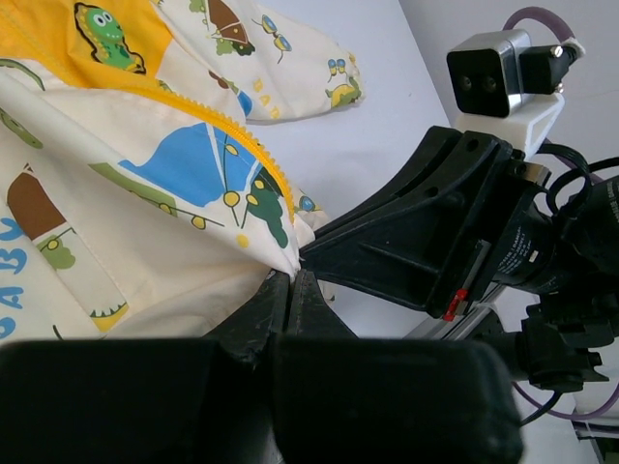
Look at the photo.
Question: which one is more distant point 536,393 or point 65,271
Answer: point 536,393

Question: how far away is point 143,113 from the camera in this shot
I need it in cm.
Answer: 14.9 cm

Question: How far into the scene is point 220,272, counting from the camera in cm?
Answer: 15.2 cm

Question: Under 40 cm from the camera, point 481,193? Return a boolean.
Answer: true

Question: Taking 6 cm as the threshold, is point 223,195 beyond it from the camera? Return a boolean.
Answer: true

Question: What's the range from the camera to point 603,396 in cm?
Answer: 69.6 cm

